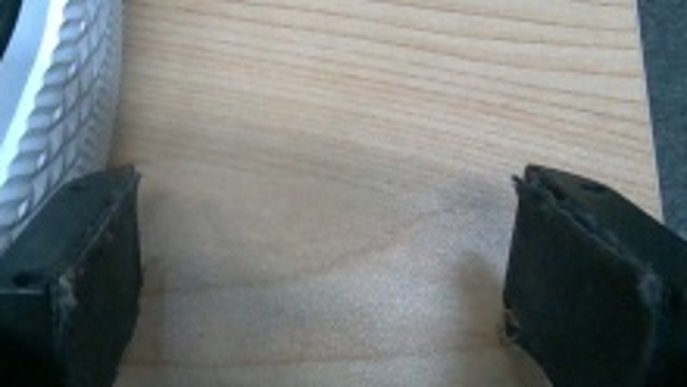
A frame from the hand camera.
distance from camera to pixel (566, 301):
8.4 centimeters
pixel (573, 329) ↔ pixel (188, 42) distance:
9.0 centimeters
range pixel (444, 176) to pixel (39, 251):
7.6 centimeters
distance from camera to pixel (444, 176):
12.5 centimeters
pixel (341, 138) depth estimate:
12.6 centimeters
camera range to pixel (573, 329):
8.2 centimeters
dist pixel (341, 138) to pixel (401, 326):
3.6 centimeters
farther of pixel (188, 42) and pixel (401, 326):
pixel (188, 42)
